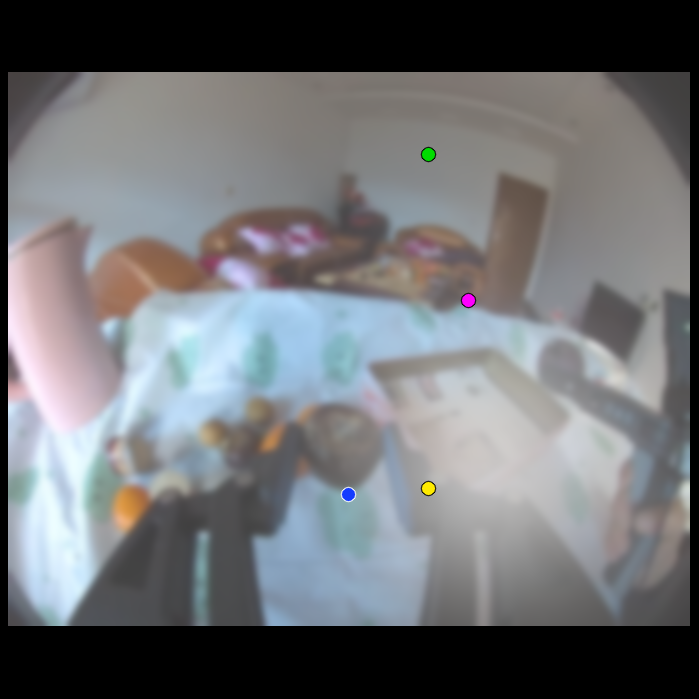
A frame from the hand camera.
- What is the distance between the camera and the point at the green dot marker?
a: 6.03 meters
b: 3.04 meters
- b
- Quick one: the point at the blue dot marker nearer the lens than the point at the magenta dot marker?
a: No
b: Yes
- b
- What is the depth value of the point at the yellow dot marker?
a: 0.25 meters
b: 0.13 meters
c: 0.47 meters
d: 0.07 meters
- d
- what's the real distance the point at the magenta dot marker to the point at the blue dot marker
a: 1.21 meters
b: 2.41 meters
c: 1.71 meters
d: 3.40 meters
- d
